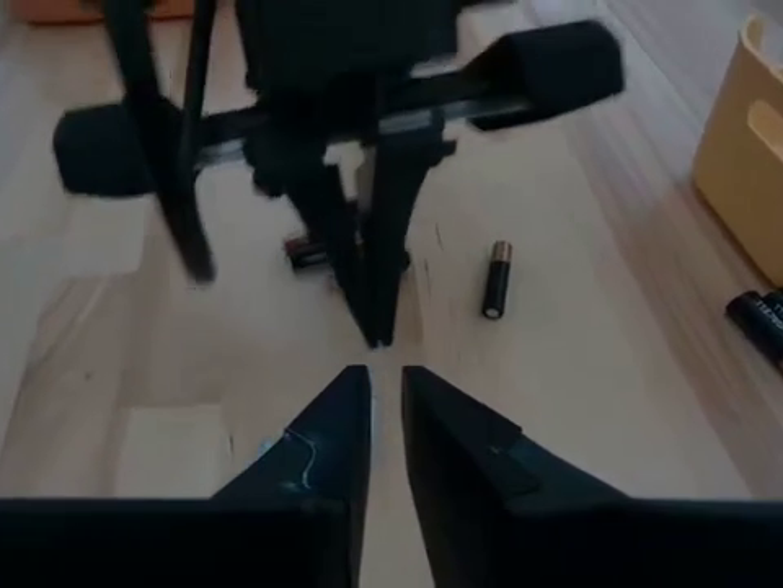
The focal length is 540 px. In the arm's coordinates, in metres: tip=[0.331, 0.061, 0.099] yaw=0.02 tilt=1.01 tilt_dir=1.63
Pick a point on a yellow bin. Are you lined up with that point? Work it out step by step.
Yellow bin: at (770, 172)
Going straight down, the gripper lands at: (376, 529)
Gap right in the image ≈ 0.184 m
Gap up in the image ≈ 0.138 m
Image right, in the arm's axes = (cos(yaw), sin(yaw)) = (cos(0.02), sin(0.02)) = (1.000, 0.020)
Image up, in the arm's axes = (-sin(yaw), cos(yaw)) = (-0.020, 1.000)
Move = gap right × image right + gap up × image up = 0.184 × (1.000, 0.020) + 0.138 × (-0.020, 1.000) = (0.181, 0.142) m
Target = tip + move = (0.331, 0.061) + (0.181, 0.142) = (0.512, 0.203) m
Length of the move = √(0.181² + 0.142²) = 0.230 m
Lined up (within 0.02 m)? 0.230 ≥ 0.02, so no
